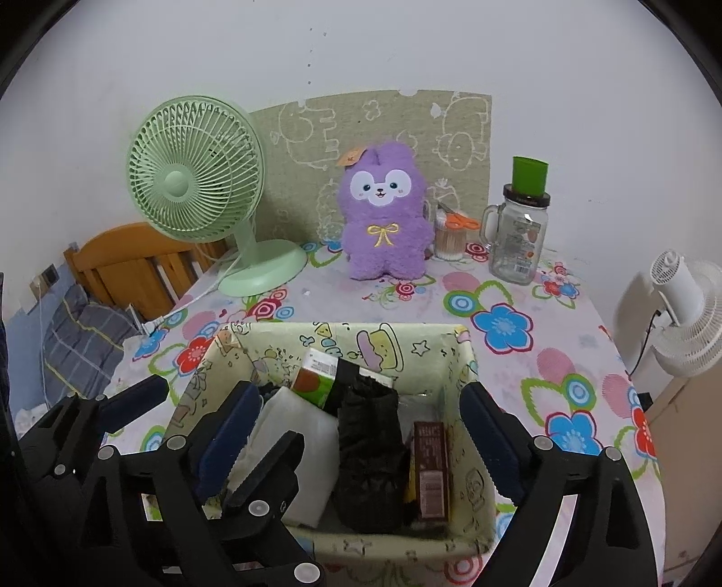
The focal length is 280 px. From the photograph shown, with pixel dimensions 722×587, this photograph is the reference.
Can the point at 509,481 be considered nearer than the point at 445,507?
Yes

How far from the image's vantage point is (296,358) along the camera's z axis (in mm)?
222

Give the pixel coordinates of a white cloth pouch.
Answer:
[307,434]

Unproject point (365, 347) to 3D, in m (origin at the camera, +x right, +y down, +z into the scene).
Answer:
(0.005, 0.028, 0.207)

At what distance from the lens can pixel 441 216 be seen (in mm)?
420

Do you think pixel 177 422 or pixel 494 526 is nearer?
pixel 494 526

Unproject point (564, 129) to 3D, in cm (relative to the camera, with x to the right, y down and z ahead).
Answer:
(36.5, -31.9, 31.1)

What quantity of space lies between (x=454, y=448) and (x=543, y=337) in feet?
0.738

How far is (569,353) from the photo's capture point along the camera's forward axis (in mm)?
265

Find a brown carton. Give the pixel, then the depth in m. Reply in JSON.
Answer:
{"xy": [431, 470], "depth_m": 0.148}

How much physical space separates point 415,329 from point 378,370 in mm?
49

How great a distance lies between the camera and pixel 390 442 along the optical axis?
168mm

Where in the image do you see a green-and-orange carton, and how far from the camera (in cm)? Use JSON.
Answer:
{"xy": [316, 379], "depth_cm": 19.4}

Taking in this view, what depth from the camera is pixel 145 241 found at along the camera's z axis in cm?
57.3

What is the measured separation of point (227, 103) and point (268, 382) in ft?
1.032

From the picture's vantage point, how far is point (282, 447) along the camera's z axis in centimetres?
9.9

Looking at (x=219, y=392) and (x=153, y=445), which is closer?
(x=219, y=392)

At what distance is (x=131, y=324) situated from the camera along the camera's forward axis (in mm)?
721

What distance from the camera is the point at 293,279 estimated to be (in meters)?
0.450

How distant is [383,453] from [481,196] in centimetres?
45.2

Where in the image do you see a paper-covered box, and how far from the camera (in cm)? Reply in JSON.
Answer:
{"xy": [397, 337], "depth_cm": 19.9}
